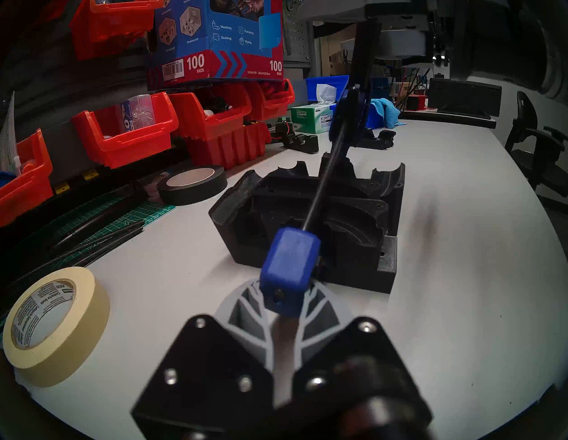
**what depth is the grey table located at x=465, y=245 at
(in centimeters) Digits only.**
17.8

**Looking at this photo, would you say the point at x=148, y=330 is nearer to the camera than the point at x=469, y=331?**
no

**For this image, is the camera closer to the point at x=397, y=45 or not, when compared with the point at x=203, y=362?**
no

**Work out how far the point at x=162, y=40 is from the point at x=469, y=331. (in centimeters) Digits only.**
48.7

